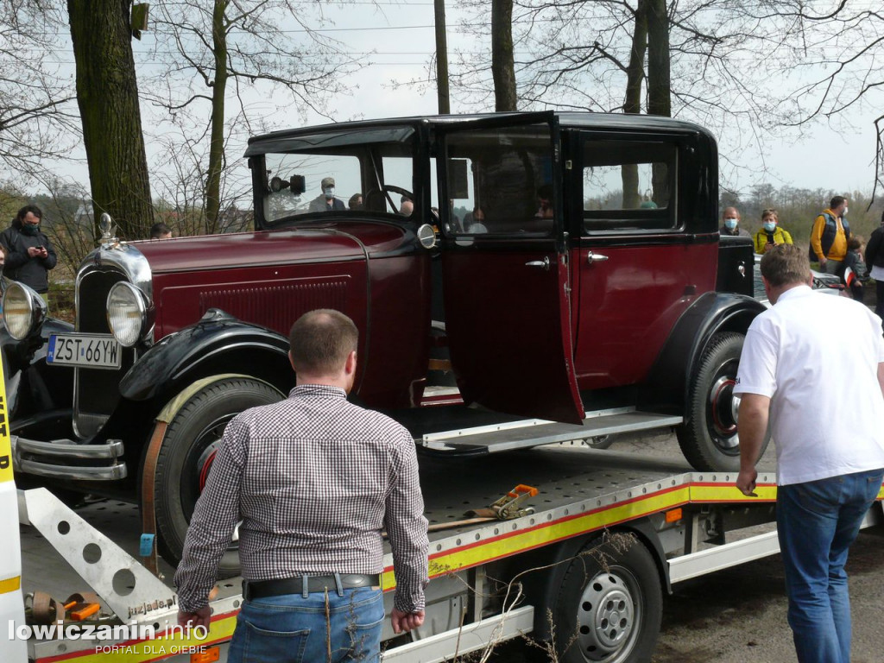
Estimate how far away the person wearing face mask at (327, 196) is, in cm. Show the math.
Endpoints: (308, 208), (346, 208)
True size ≈ 20.3 cm
Apparent size = 346 − 308 = 38 px
Focal length ≈ 940 px
Distance from the camera = focal length × true size / apparent size = 940 × 20.3 / 38 = 502.2 cm
